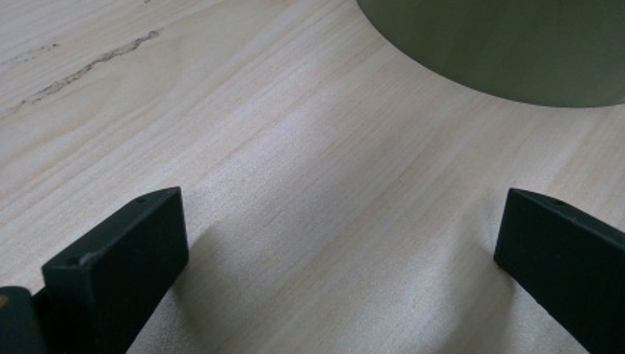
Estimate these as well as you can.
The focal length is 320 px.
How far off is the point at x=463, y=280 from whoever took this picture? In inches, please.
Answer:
3.7 inches.
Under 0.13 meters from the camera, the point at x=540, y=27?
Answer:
Yes.
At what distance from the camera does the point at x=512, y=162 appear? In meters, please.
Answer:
0.112 meters.
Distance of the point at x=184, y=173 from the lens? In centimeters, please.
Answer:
11.0 centimeters.
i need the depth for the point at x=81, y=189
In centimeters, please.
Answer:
10.7 centimeters.
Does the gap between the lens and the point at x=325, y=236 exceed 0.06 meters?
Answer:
Yes.
